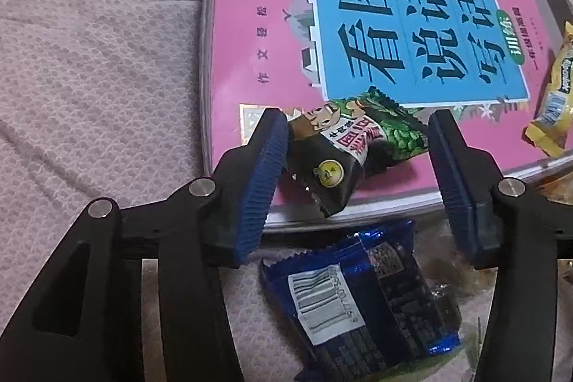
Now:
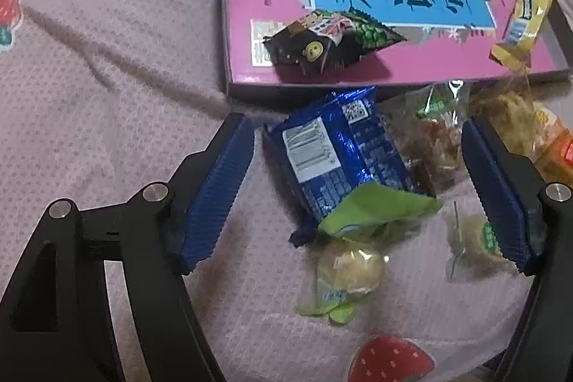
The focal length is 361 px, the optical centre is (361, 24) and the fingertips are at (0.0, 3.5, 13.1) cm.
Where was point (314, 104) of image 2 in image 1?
[330, 247]
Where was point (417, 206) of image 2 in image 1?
[449, 356]
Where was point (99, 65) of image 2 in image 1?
[39, 174]
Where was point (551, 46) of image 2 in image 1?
out of view
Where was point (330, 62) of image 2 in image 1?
[352, 187]
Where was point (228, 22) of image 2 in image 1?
[209, 108]
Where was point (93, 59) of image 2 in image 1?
[30, 164]
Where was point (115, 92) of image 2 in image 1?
[63, 210]
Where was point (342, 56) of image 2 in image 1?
[365, 170]
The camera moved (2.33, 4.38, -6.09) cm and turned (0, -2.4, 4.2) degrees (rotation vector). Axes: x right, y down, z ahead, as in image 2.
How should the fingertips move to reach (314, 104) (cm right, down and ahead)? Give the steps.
In image 1: (330, 247)
Lens distortion: too large to triangulate
Depth ~ 17.7 cm
Right of the camera = (x - centre x) * depth / focal length = (314 - 361) * 17.7 / 361 = -2.3 cm
Down from the camera = (y - centre y) * depth / focal length = (104 - 24) * 17.7 / 361 = 3.9 cm
From the fingertips = (right, down, depth) - fingertips = (-2.3, 3.9, 17.7) - (0.0, 3.5, 13.1) = (-2.3, 0.4, 4.6) cm
Would closing now pinch that exact spot? no
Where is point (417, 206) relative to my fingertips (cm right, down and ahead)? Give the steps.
In image 1: (449, 356)
Lens distortion: too large to triangulate
Depth ~ 15.1 cm
Right of the camera ~ 2.6 cm
Down from the camera ~ 8.4 cm
From the fingertips = (right, down, depth) - fingertips = (2.6, 8.4, 15.1) - (0.0, 3.5, 13.1) = (2.6, 4.9, 2.0) cm
Would closing now pinch that exact spot? no
